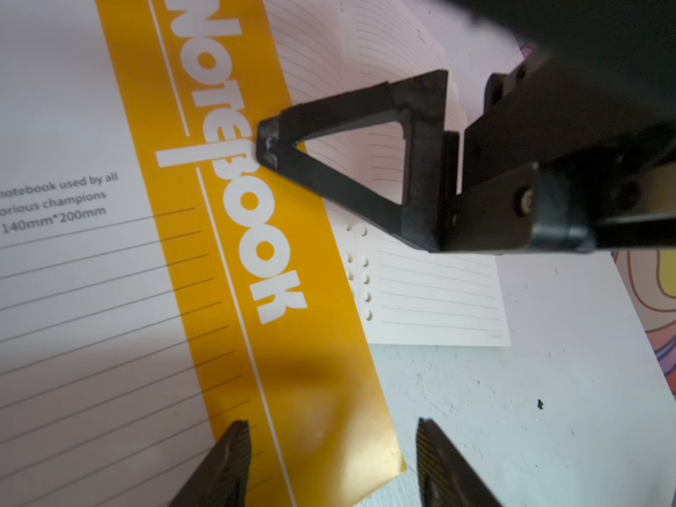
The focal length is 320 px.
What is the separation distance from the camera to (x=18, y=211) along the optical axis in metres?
0.101

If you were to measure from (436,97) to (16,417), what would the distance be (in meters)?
0.176

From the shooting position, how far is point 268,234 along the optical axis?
14.2 cm

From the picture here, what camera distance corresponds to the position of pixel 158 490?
108 millimetres

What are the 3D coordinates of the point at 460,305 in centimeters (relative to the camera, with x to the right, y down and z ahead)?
(8.8, 3.5, 22.9)

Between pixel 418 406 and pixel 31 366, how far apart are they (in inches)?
6.89

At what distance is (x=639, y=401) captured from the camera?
36.5 centimetres

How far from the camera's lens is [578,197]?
8.1cm

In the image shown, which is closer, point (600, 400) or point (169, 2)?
point (169, 2)

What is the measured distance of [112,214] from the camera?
0.375ft

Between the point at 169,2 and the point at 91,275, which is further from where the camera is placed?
the point at 169,2

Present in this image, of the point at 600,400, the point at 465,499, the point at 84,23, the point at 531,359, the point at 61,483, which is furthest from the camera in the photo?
the point at 600,400

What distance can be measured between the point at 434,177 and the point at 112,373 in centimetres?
13.6

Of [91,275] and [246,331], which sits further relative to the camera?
[246,331]

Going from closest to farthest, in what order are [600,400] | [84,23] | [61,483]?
[61,483] → [84,23] → [600,400]

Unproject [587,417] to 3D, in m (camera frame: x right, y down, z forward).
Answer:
(0.227, 0.139, 0.288)

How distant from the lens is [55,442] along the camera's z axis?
0.097 meters

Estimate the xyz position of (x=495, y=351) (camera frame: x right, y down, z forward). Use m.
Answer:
(0.119, 0.070, 0.241)

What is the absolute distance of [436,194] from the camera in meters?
0.125

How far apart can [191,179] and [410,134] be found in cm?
9.1

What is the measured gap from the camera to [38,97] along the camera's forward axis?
0.111 m
